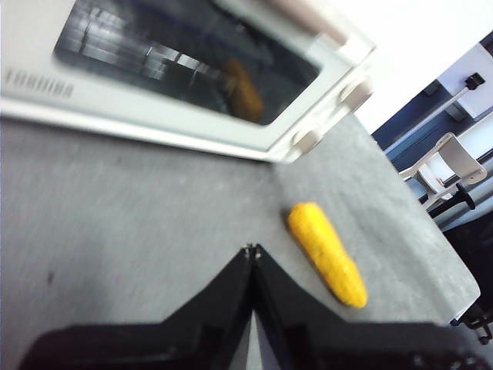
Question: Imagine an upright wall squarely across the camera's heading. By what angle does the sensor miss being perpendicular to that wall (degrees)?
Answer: 59

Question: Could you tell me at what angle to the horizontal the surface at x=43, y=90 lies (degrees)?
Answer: 89

